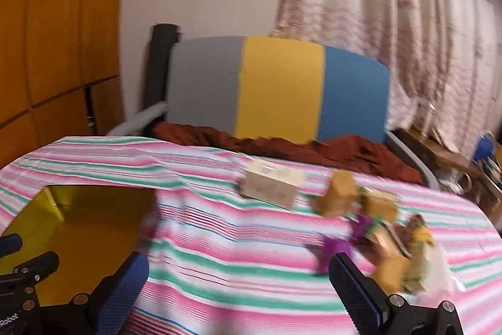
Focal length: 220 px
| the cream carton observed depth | 34.7 cm |
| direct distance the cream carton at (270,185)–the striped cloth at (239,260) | 13.4 cm |
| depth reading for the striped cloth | 26.9 cm |
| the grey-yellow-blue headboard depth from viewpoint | 87.6 cm |
